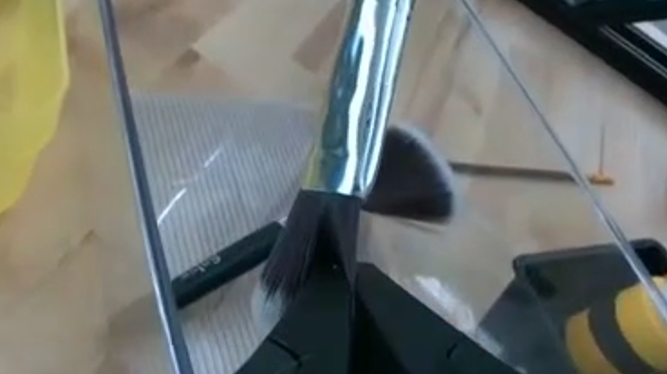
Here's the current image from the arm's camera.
(1) Where along the depth axis is point (x=290, y=163), counting from the camera? [mm]
Solution: 292
(2) whats closer to the camera point (x=492, y=62) or point (x=570, y=317)
Solution: point (x=570, y=317)
(3) Estimate the camera's range to point (x=526, y=302). [mm]
Solution: 262
